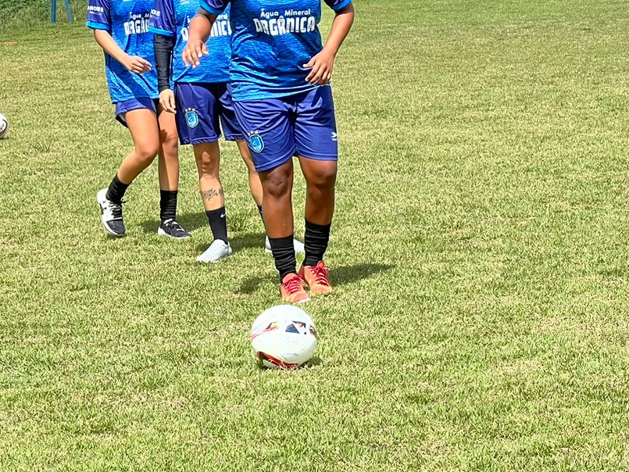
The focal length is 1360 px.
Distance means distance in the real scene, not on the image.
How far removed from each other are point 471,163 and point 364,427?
589 centimetres

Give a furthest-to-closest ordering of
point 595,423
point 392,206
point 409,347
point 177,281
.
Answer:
1. point 392,206
2. point 177,281
3. point 409,347
4. point 595,423

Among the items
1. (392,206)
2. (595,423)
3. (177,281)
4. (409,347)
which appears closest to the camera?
(595,423)

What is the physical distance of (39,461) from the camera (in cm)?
499

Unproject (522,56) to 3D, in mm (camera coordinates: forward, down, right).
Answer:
(18508, -2442, 2835)

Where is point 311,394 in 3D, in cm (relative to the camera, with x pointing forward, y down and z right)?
(560, 66, -1)

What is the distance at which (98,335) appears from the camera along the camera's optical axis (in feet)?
21.9

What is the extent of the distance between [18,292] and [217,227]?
4.30ft

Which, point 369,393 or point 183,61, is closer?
point 369,393

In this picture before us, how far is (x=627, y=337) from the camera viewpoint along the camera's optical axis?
20.1ft

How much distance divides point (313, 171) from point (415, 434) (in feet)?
7.76

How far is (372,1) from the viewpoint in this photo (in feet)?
104

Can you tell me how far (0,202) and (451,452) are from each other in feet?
20.5

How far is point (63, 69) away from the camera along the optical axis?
800 inches

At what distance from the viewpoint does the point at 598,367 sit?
226 inches

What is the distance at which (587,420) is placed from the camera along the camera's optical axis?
5107 mm

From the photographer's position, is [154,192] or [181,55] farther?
[154,192]

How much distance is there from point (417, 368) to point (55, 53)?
18.0 m

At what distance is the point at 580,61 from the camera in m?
17.5

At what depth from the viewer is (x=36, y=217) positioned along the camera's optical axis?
383 inches

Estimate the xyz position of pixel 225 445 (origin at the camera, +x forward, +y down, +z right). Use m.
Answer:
(5.06, 0.79, -0.33)

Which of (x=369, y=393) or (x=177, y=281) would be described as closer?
(x=369, y=393)

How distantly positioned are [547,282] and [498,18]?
1878 cm
